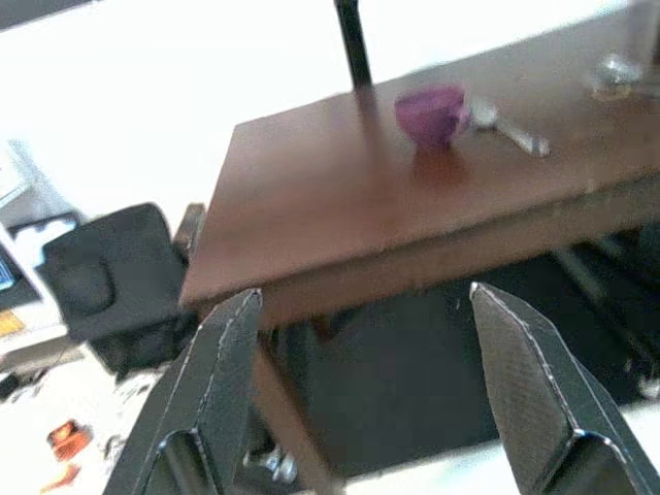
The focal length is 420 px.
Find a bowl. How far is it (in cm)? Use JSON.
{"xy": [429, 128], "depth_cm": 55.3}
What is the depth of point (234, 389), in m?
0.09
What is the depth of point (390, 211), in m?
0.47
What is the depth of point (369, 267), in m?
0.44
